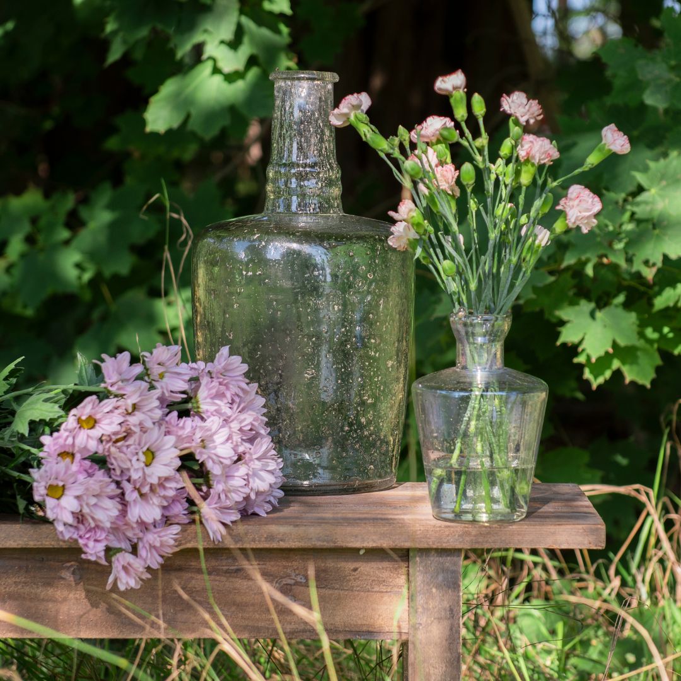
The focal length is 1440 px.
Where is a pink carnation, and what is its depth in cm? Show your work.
Position in the image: (580, 207)
Endpoints: (572, 185), (588, 230)
Apparent size = √((588 - 572)² + (230 - 185)²) = 48 px
Actual size ≈ 4.0 cm
Depth = focal length × actual size / apparent size = 1440 × 4.0 / 48 = 120.0 cm
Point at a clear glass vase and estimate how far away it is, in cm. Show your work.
Position in the image: (312, 306)
Endpoints: (274, 75), (342, 490)
Apparent size = √((342 - 274)² + (490 - 75)²) = 421 px
Actual size ≈ 38.1 cm
Depth = focal length × actual size / apparent size = 1440 × 38.1 / 421 = 130.3 cm
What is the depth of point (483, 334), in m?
1.224
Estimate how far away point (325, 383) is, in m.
1.287
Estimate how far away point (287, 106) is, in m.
1.337
